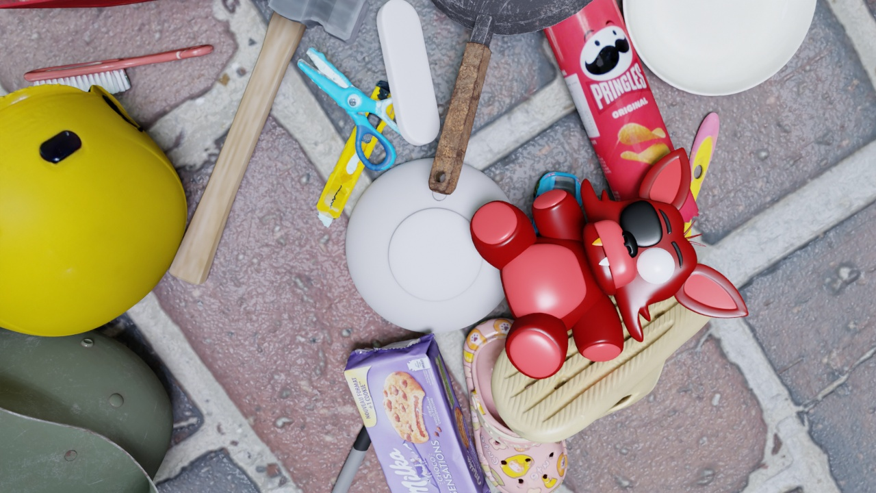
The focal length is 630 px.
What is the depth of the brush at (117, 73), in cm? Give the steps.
Edges: (24, 78), (212, 51)
Physical size across the view ≈ 17.9 cm
Apparent size = √((212 - 24)² + (78 - 51)²) = 190 px
Depth = focal length · physical size / apparent size = 630 · 17.9 / 190 = 59.4 cm
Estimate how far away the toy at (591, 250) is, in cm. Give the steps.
Edges: (507, 357), (735, 286)
Physical size across the view ≈ 20.5 cm
Apparent size = √((735 - 507)² + (357 - 286)²) = 239 px
Depth = focal length · physical size / apparent size = 630 · 20.5 / 239 = 54.0 cm
